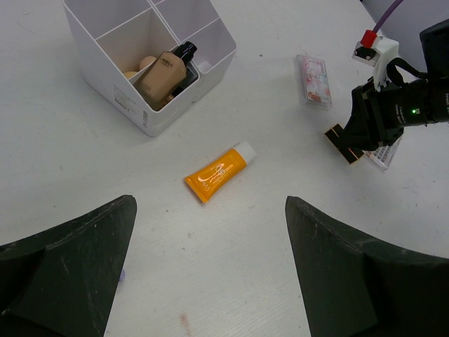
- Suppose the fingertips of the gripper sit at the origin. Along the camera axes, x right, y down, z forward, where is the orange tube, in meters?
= (0.005, -0.017, 0.250)
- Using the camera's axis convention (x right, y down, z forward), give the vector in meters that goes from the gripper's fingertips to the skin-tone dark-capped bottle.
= (-0.065, -0.141, 0.193)
